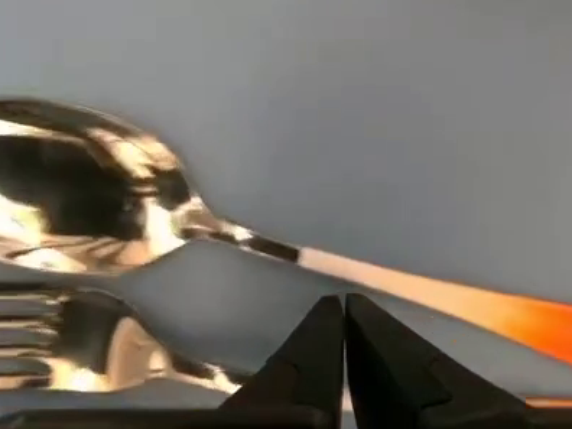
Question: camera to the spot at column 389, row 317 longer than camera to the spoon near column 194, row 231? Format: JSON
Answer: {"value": false}

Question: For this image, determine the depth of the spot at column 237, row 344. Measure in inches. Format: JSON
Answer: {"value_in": 4.7}

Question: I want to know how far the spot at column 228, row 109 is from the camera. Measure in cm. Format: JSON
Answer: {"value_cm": 11.0}

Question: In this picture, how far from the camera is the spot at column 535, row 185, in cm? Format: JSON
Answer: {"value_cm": 11.0}

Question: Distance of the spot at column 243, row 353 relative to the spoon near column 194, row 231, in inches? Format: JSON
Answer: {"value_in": 1.3}

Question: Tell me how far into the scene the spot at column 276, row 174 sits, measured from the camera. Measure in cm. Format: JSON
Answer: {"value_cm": 11.2}

